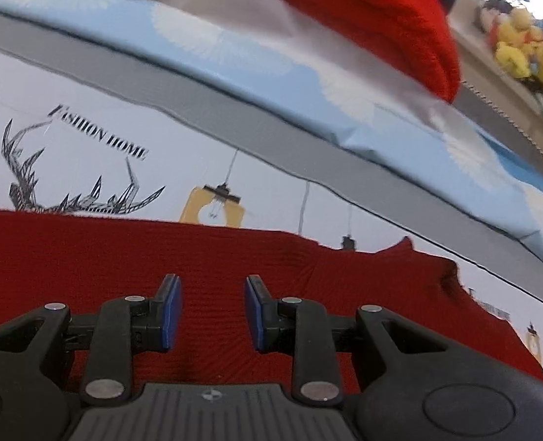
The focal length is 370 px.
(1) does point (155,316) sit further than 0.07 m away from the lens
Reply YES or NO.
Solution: YES
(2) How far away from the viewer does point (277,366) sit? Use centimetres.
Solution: 29.4 cm
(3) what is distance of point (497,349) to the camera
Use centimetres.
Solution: 42.8 cm
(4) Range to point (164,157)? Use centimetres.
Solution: 37.8 cm
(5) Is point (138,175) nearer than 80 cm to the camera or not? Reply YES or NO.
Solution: YES
